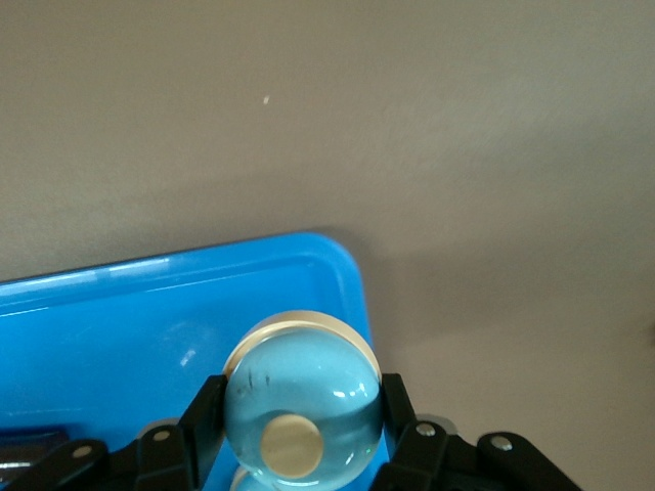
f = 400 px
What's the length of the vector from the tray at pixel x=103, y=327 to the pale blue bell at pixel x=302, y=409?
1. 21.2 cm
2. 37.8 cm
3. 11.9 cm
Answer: 1
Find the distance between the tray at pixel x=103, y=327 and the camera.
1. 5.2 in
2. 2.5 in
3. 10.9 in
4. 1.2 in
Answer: 3
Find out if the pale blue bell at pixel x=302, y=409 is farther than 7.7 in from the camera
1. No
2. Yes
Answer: 1
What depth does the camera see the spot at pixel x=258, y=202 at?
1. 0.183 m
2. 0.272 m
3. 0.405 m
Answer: 2
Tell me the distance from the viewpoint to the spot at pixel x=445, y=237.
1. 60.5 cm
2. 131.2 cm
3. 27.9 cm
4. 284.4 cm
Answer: 3
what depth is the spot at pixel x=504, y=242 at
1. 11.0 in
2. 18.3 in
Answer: 1
